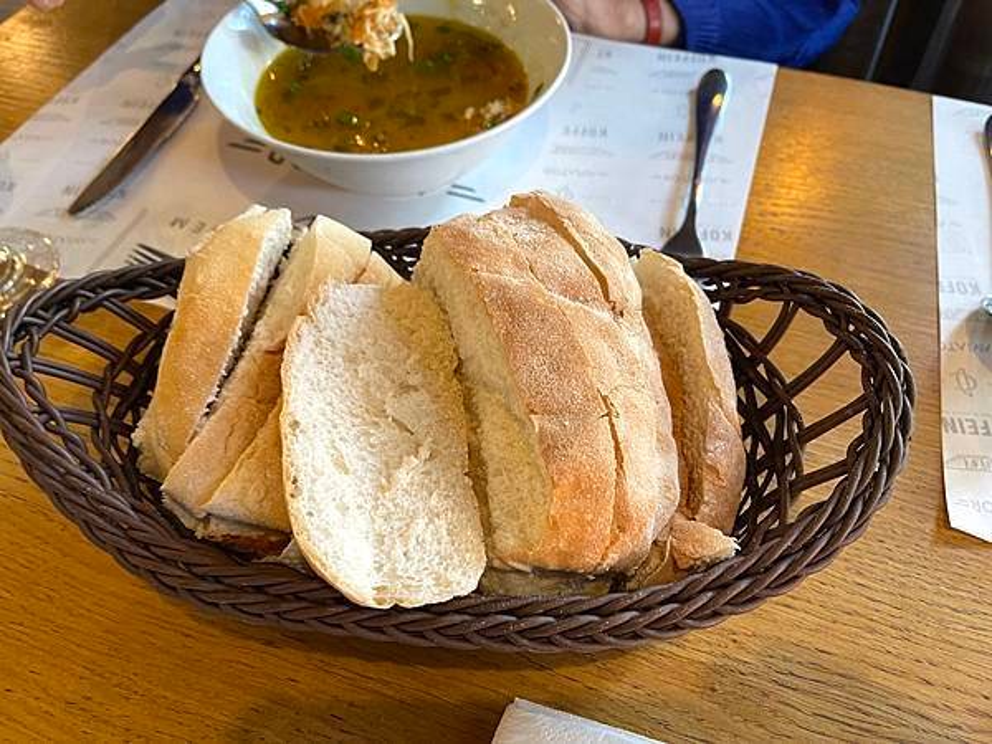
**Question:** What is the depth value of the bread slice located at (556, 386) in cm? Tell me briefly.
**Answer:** 50.3 centimeters.

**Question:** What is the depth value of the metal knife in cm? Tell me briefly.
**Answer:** 69.8 centimeters.

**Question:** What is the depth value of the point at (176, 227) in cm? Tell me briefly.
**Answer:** 66.6 centimeters.

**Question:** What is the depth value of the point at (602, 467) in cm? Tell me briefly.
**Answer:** 49.8 centimeters.

